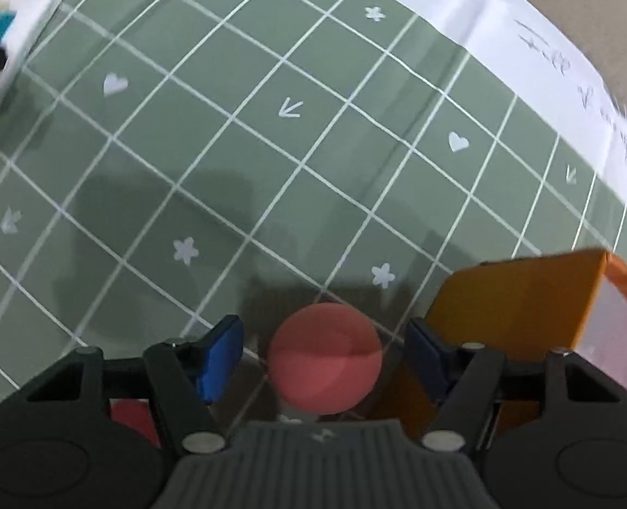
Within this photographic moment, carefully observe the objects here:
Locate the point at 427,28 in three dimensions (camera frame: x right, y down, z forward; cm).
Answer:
(7.8, -15.5, 24.2)

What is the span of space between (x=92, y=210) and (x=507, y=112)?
26.7cm

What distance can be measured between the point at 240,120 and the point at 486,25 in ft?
0.668

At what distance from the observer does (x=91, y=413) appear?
6.7 cm

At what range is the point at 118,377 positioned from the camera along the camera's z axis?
0.083m

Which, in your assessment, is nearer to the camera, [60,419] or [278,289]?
[60,419]

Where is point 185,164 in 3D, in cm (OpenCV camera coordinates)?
(-6.7, -4.6, 20.2)

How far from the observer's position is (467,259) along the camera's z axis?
0.747 feet

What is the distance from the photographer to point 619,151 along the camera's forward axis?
27.1 centimetres

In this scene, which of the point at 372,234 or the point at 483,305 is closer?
the point at 483,305

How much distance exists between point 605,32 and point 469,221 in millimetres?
303

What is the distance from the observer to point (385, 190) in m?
0.222

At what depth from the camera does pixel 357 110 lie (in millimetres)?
224

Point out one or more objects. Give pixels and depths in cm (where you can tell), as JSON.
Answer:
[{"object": "salmon-pink ball", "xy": [325, 368], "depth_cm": 16.1}, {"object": "tissue pack", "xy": [0, 38]}, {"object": "orange box", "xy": [521, 303], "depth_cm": 14.3}]

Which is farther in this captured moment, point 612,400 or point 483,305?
point 483,305

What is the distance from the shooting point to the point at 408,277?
0.719 feet

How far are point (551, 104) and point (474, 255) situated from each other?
0.479ft

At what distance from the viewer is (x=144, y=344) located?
189mm
